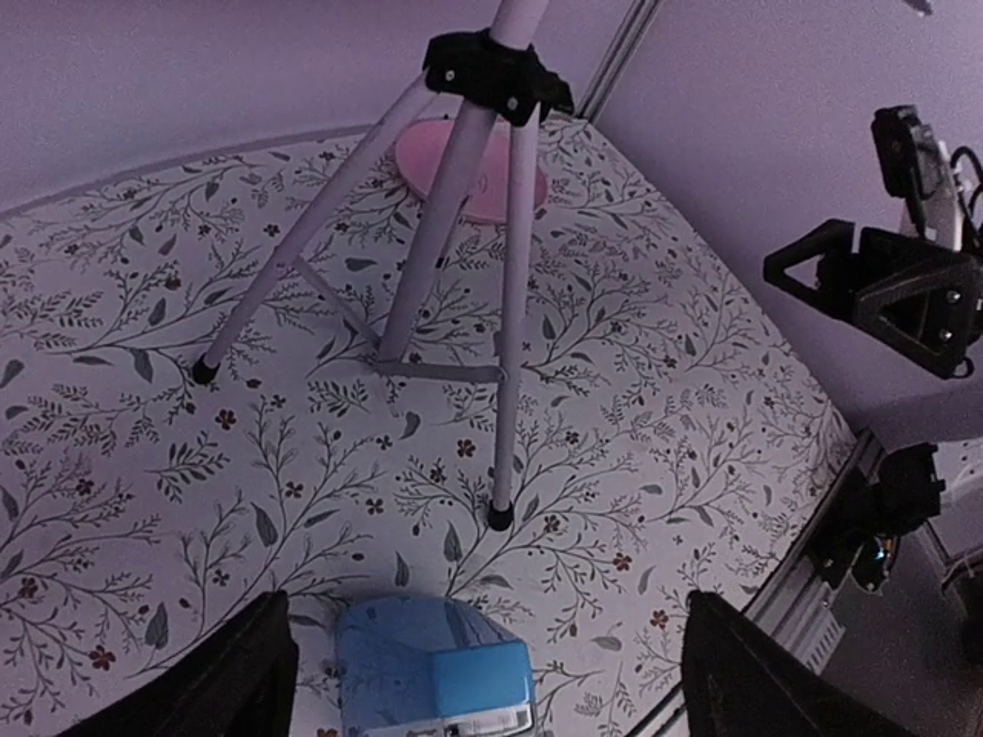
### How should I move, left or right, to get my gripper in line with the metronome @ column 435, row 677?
Left!

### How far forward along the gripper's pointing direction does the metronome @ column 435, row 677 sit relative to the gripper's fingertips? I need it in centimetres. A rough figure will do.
Around 3 cm to go.

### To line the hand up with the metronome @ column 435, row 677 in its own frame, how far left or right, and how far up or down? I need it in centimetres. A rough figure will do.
It's 2 cm left and 8 cm down in the gripper's frame.

